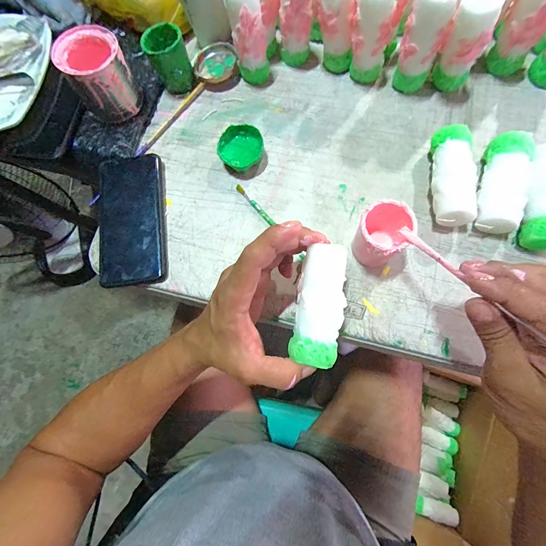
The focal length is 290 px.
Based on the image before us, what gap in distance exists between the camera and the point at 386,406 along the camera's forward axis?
0.471 metres

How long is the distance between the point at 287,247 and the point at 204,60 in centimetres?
32.6

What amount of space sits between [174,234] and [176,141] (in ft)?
0.441

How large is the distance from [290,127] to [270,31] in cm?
12.5

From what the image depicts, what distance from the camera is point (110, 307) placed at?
3.686 ft

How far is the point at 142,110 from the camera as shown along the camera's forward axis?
1.303ft

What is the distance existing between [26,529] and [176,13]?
0.591m

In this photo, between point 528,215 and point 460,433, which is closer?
point 528,215

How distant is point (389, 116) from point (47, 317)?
1.322 meters

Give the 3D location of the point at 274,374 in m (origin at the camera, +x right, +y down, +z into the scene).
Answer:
(0.001, 0.084, 0.242)

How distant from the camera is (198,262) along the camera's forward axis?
34.5 cm

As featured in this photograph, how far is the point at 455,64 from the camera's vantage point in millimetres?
337

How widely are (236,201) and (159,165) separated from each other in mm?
110

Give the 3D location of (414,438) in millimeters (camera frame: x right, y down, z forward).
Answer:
(224, 261, 465)

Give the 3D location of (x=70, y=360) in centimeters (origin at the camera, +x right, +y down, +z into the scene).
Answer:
(-77.5, 33.4, 112.9)

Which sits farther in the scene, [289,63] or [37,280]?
[37,280]

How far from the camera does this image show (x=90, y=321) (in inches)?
44.57

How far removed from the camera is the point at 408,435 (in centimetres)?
46.0

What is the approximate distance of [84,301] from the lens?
112.9 cm

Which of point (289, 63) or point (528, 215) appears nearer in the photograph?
point (528, 215)

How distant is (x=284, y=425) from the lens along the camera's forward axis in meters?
0.594

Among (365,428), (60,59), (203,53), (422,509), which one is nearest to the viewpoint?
(60,59)

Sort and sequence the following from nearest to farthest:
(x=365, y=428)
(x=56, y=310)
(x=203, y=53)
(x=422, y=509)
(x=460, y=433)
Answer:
(x=203, y=53), (x=365, y=428), (x=422, y=509), (x=460, y=433), (x=56, y=310)
